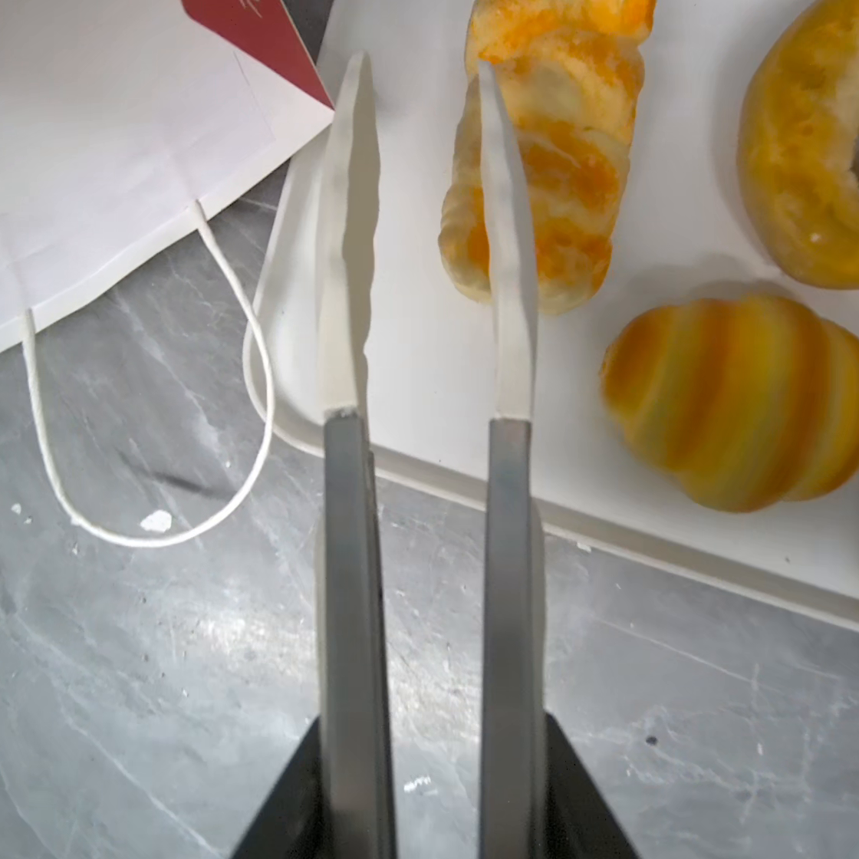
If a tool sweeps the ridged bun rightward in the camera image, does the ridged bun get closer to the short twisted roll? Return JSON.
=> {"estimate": "no"}
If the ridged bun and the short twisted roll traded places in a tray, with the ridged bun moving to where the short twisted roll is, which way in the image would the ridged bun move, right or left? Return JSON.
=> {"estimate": "left"}
